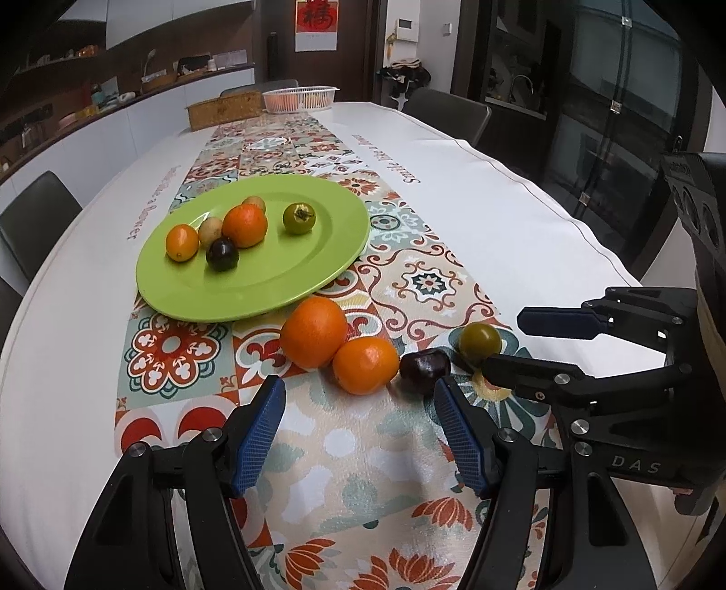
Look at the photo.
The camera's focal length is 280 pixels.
nearest pick (the spot at (477, 120), the wicker box seen at (225, 109)) = The spot at (477, 120)
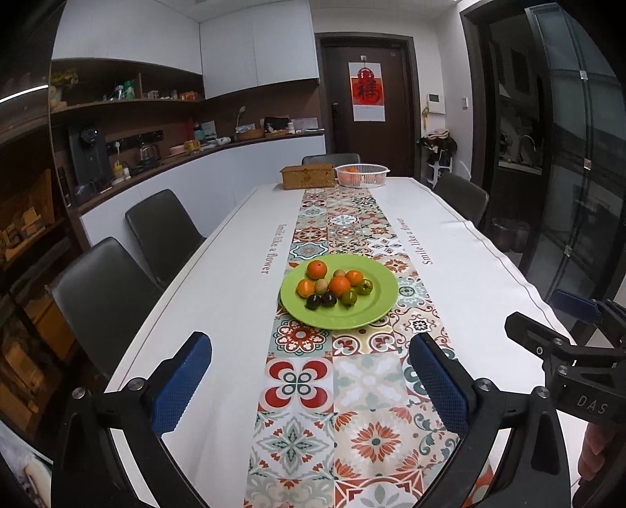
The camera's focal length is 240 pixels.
nearest pick (the patterned tile-print runner seen at (313, 391), the woven wicker box seen at (308, 178)) = The patterned tile-print runner
